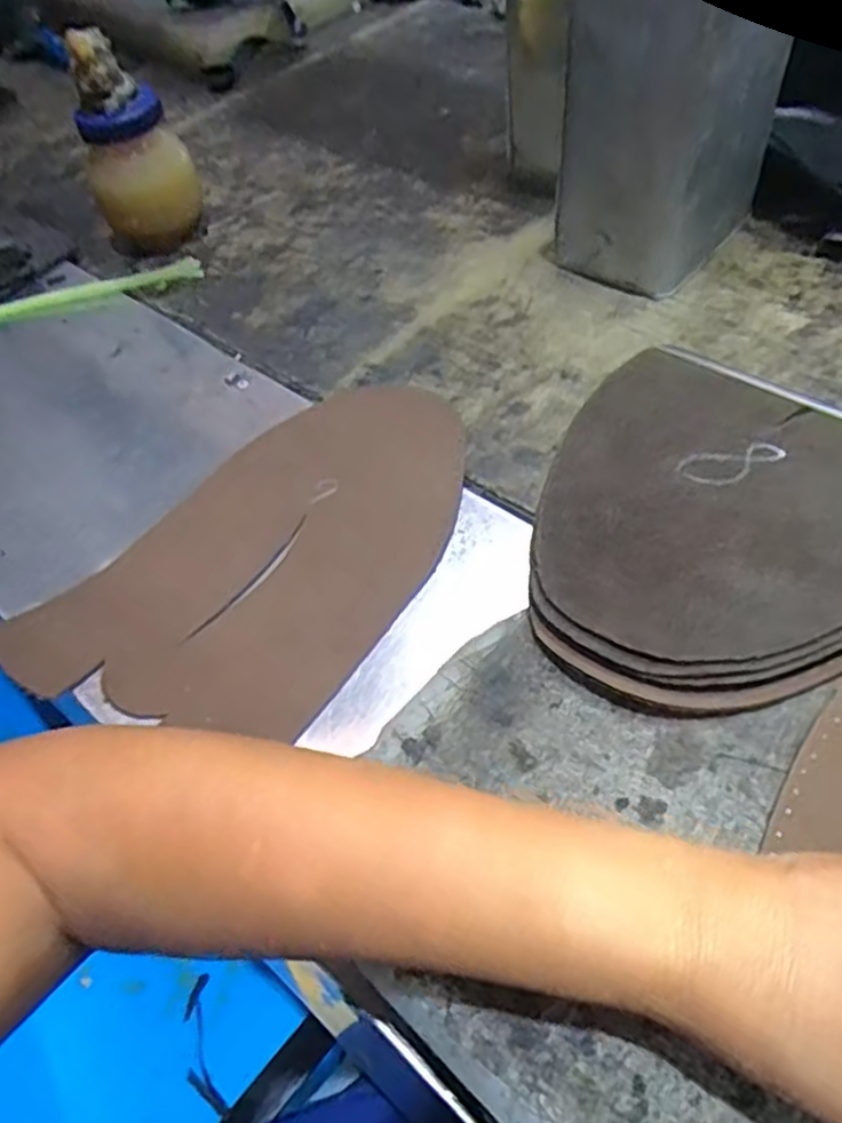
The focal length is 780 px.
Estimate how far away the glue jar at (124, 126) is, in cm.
65.2
